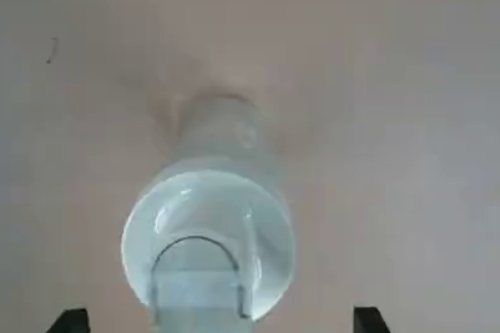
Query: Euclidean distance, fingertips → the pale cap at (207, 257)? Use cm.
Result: The gap from the gripper tips to the pale cap at (207, 257) is around 3.1 centimetres.
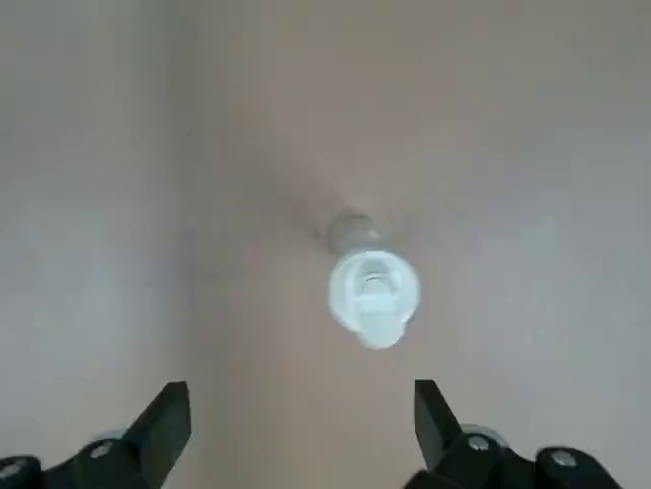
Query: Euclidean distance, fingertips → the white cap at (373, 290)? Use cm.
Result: The gap from the gripper tips to the white cap at (373, 290) is around 9.6 centimetres.
